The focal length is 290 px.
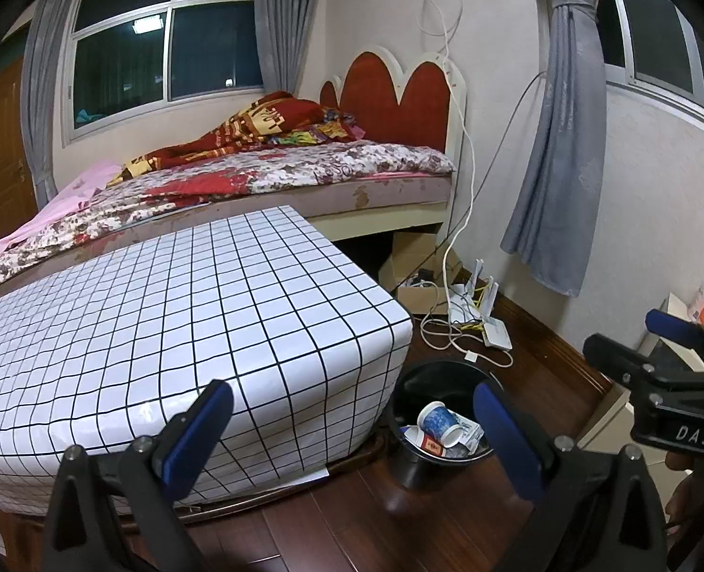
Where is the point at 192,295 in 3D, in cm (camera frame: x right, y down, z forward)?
(-24.3, 1.3, 39.7)

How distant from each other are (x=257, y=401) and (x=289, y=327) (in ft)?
0.32

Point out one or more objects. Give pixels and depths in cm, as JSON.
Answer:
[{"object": "white grid cloth", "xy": [170, 330], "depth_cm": 32.9}, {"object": "blue cup", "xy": [438, 422], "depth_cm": 50.2}]

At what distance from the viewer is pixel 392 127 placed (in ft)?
4.25

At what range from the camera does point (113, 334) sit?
1.028ft

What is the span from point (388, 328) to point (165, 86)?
7.619ft

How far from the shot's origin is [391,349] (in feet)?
1.15

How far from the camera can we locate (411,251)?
3.994 ft

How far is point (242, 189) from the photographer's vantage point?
0.72m

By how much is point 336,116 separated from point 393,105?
413 millimetres

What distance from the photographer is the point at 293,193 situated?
80.2cm

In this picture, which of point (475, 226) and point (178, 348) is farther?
point (475, 226)

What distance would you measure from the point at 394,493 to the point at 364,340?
17.57 inches

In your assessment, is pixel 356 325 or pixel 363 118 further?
pixel 363 118

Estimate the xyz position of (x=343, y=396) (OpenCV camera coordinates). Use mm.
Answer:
(-10, 143, 356)

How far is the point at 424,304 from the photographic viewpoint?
1.03m

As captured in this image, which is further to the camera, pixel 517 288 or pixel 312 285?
pixel 517 288

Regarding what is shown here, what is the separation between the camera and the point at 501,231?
1.00m
